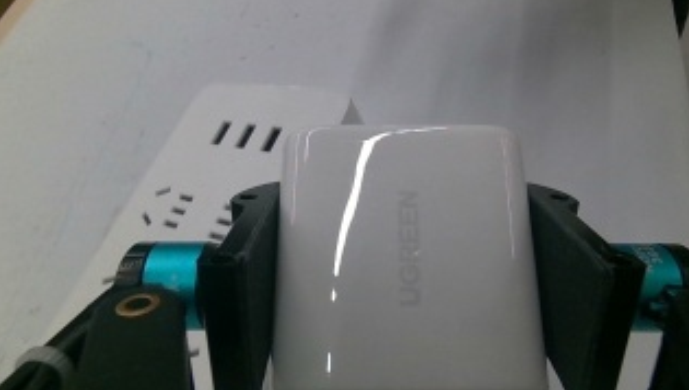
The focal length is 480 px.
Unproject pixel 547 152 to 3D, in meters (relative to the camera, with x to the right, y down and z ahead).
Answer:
(0.082, -0.017, 0.189)

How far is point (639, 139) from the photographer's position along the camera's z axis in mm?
178

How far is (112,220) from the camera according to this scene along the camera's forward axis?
0.26 m

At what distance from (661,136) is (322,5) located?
0.20 meters

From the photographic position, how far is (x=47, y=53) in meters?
0.39

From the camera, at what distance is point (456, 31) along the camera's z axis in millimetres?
244

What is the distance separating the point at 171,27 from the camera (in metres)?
0.35

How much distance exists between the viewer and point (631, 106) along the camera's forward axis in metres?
0.19

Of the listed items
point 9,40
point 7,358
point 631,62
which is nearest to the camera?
point 631,62

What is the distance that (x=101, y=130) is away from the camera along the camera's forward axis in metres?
0.31

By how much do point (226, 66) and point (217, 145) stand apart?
0.338 feet

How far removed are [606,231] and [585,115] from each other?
0.177 ft

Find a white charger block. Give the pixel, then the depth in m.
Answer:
[410, 257], 0.075 m

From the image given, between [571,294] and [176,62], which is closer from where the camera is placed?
[571,294]

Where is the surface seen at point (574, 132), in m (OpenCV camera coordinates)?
(0.093, -0.025, 0.190)

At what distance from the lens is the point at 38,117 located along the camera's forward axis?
0.34 metres

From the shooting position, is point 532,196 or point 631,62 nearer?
point 532,196

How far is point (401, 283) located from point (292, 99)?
0.15 metres
